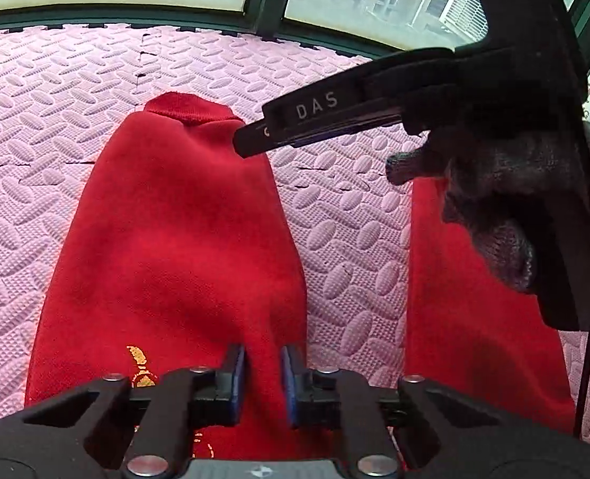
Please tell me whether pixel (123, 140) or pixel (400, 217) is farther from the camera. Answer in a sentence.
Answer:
It would be pixel (400, 217).
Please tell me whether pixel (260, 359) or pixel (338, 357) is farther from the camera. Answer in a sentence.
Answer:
It would be pixel (338, 357).
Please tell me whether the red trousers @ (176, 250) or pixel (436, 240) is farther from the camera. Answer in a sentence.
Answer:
It would be pixel (436, 240).
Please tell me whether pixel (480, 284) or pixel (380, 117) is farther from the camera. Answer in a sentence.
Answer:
It would be pixel (480, 284).
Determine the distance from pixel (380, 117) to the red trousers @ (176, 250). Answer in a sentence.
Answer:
That's roughly 12.1 cm.
